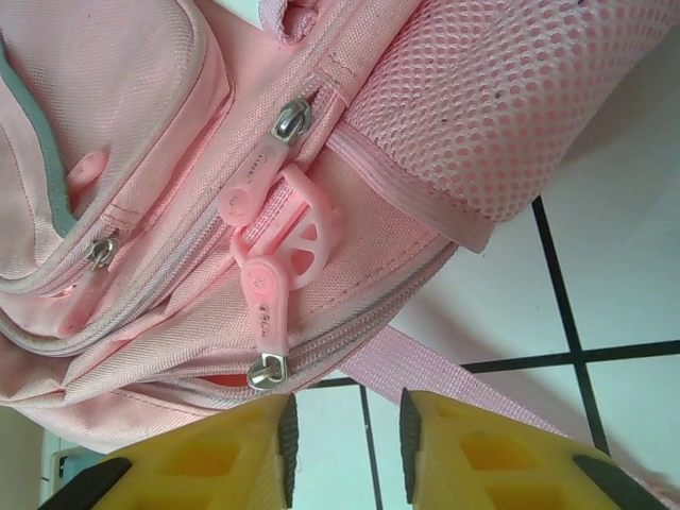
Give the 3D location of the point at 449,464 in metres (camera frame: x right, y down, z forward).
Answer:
(0.016, 0.030, 0.061)

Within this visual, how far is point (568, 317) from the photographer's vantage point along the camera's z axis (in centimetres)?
14.3

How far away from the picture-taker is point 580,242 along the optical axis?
0.142m

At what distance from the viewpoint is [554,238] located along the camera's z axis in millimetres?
148

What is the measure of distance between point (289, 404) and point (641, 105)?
140 mm

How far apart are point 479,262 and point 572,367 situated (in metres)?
0.049

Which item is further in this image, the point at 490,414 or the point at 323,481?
the point at 323,481

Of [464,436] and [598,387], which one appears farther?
[598,387]

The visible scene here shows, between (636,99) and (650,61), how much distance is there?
1.2 centimetres

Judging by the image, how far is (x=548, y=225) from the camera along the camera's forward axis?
15.0cm

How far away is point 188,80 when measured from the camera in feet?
0.517

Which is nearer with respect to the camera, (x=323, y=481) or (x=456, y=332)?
(x=456, y=332)

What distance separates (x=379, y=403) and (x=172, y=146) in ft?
0.474

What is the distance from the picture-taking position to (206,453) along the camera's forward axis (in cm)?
7.1

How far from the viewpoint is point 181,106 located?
16.0cm

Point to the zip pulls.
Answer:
(271, 228)

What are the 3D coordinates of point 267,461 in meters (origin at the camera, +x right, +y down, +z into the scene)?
(-0.011, 0.032, 0.065)

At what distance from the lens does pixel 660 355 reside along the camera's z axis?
0.408ft
